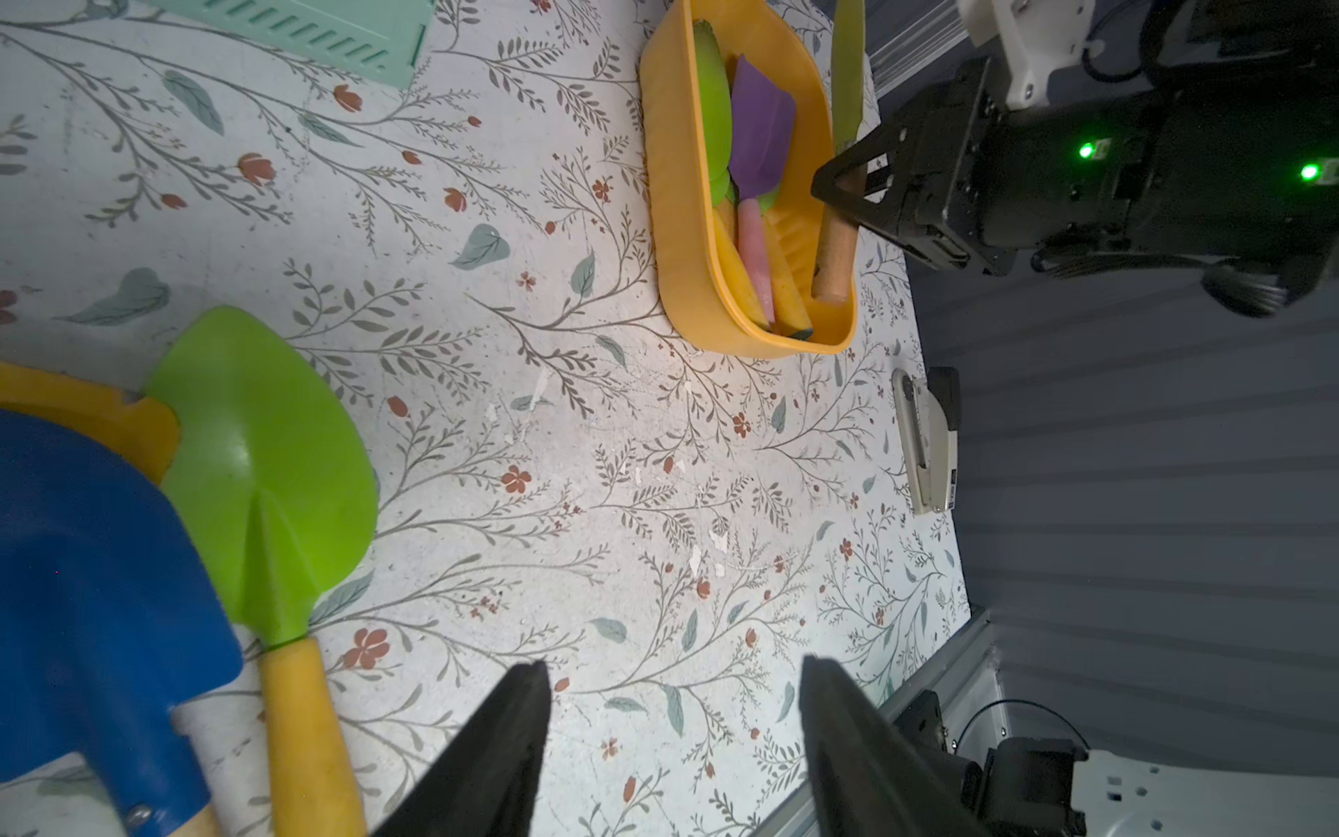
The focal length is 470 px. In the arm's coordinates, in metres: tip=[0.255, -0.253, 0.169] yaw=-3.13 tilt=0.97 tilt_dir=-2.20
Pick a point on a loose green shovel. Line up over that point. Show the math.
Loose green shovel: pixel (268, 471)
Going straight down, the gripper lands at: (440, 612)
Offset right in the image ≈ -0.067 m
Offset up in the image ≈ 0.051 m
Image right, in the arm's axes = (cos(yaw), sin(yaw)) = (cos(-3.13), sin(-3.13)) = (-1.000, -0.012)
Image up, in the arm's axes = (-sin(yaw), cos(yaw)) = (0.012, -1.000)
Move = offset right · image right + offset up · image up = -0.067 · (-1.000, -0.012) + 0.051 · (0.012, -1.000) = (0.068, -0.050) m
New position = tip + move = (0.255, -0.253) + (0.068, -0.050) = (0.323, -0.303) m
Distance to move = √(0.068² + (-0.050)²) = 0.084 m
Lined up already (within 0.02 m)? 0.084 ≥ 0.02, so no
